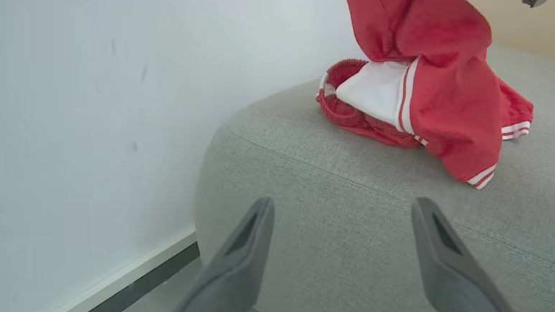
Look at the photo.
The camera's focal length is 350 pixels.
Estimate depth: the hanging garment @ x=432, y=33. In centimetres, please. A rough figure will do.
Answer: roughly 29 cm
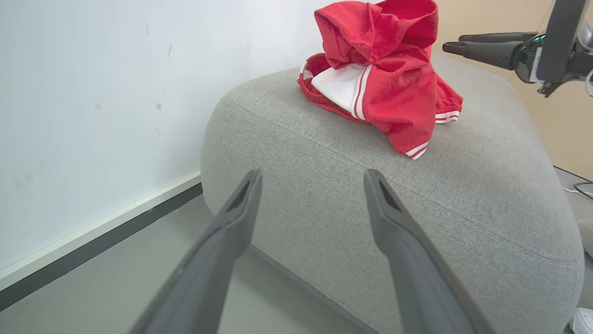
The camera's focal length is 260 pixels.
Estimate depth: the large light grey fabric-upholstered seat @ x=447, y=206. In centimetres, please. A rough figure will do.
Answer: roughly 27 cm
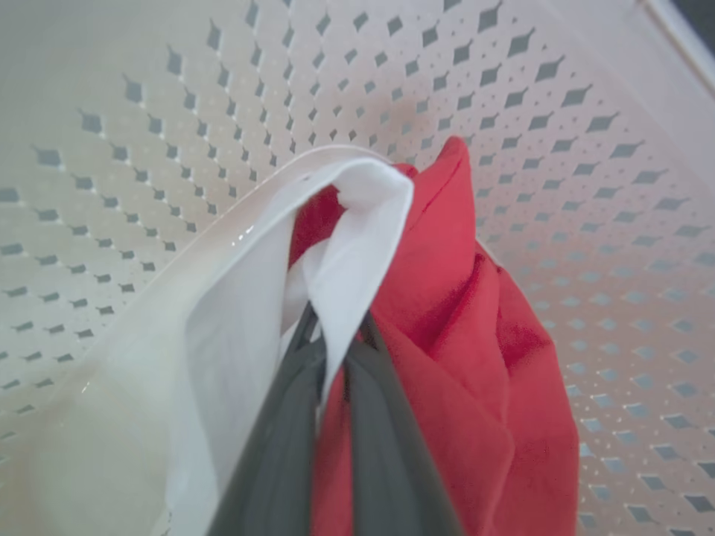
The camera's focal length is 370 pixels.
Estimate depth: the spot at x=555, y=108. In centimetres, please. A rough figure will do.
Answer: roughly 13 cm
